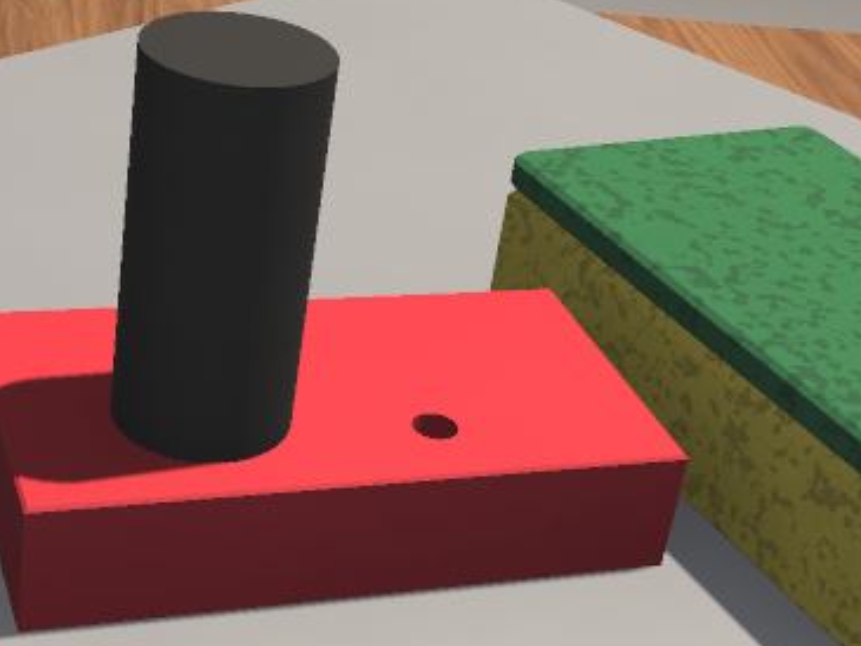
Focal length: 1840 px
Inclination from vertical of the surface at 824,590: 0°
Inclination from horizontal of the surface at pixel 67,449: 0°
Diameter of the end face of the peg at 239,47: 1.0 in
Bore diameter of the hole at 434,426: 0.3 in
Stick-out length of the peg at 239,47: 2.1 in
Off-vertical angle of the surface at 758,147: 90°
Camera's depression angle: 28°
